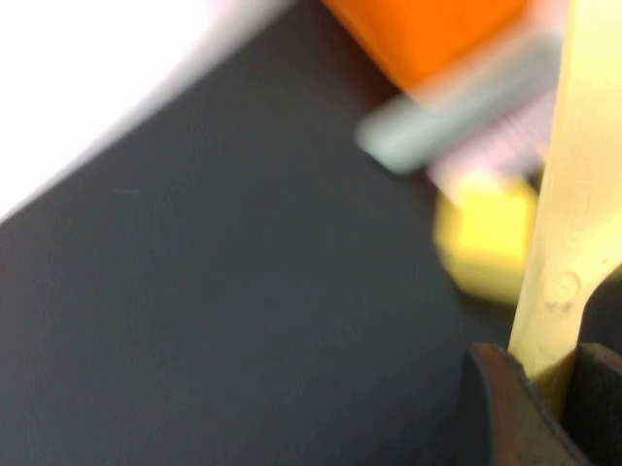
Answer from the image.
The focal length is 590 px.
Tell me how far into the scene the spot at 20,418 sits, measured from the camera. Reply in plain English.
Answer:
That's 328 millimetres.
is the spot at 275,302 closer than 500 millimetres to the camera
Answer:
yes
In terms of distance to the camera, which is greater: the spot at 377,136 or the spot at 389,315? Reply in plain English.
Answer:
The spot at 377,136 is deeper.
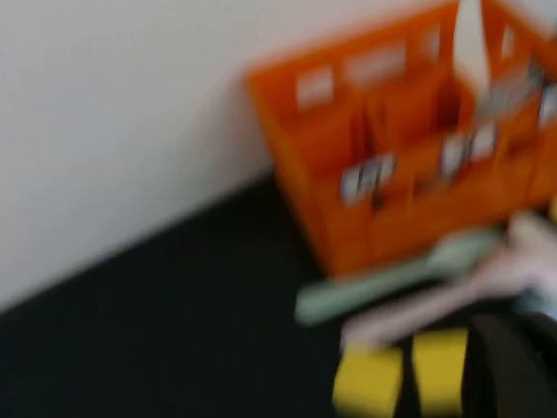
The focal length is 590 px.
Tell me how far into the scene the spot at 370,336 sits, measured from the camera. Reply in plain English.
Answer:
That's 395 millimetres.
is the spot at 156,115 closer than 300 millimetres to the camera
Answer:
no
